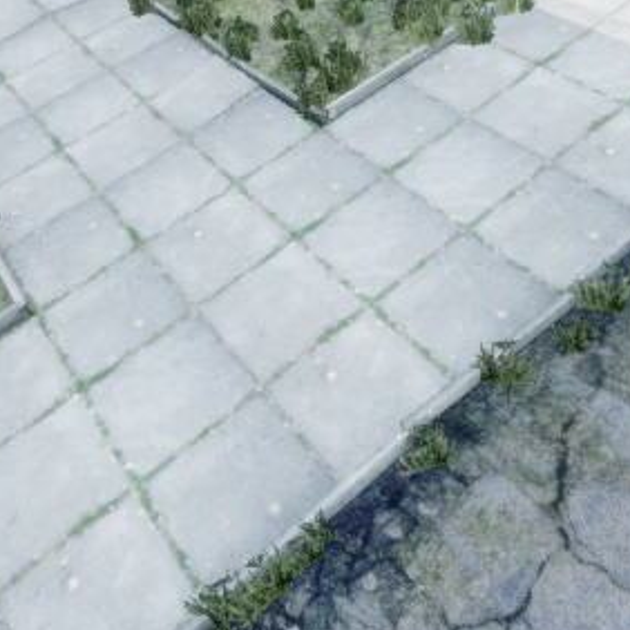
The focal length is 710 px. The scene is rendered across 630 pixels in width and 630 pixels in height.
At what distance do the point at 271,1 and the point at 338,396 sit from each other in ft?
18.7

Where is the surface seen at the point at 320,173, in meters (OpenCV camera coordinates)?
(0.07, -1.32, 6.40)

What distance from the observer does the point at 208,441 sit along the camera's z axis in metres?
5.08

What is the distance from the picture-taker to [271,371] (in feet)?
17.3

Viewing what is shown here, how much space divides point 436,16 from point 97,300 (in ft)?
13.7

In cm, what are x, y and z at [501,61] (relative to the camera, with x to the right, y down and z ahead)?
(188, -255, 674)

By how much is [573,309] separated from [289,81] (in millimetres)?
4053

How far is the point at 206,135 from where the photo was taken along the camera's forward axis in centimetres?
715

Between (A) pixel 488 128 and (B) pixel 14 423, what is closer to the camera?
(B) pixel 14 423

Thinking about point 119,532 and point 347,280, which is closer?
point 119,532

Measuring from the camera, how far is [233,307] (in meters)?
5.73

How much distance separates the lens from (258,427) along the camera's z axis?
16.5 feet

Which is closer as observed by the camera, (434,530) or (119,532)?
(434,530)

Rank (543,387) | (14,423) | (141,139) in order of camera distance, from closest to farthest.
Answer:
(543,387), (14,423), (141,139)

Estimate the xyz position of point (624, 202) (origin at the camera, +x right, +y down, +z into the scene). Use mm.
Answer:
(2438, -895, 5354)

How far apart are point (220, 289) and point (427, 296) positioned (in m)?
1.70

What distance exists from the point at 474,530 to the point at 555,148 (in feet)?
10.9

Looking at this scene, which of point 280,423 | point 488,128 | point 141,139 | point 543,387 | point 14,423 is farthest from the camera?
point 141,139

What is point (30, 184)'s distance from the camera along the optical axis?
7.35m

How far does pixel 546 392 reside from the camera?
4.64m

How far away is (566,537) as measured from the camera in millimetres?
4124

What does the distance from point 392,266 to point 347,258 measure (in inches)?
15.4

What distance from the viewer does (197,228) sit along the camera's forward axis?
6.36 m
